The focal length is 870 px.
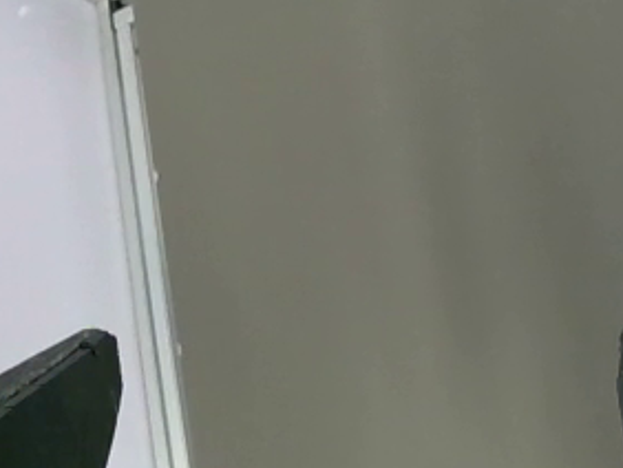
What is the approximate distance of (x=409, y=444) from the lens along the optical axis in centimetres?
38.5

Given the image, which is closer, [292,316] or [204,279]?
[292,316]

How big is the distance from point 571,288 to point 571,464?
7.2 centimetres

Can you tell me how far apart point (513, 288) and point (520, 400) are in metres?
0.048

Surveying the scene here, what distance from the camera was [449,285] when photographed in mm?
380

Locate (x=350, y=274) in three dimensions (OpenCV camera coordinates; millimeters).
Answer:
(19, 19, 408)

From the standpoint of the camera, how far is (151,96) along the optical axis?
48.0 centimetres

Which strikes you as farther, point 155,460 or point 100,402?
point 155,460

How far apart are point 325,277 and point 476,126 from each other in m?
0.101

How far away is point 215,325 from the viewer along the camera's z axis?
17.56 inches

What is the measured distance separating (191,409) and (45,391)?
0.339m

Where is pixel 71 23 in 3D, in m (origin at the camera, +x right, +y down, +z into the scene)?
(-0.147, -0.129, 0.538)

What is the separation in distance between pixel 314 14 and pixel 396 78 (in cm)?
5.9

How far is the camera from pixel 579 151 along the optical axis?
35.4 cm

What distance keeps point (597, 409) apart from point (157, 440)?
259 mm

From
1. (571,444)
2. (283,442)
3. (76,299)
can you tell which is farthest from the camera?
(76,299)

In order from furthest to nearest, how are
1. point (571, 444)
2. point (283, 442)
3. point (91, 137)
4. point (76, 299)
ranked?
1. point (91, 137)
2. point (76, 299)
3. point (283, 442)
4. point (571, 444)

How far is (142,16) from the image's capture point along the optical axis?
1.602ft

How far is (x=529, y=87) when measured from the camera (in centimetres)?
36.8

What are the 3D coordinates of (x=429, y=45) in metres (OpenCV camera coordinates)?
(0.054, -0.087, 0.394)

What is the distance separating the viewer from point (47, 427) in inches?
4.72

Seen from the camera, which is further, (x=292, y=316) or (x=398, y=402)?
(x=292, y=316)

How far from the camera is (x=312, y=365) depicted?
0.414 meters
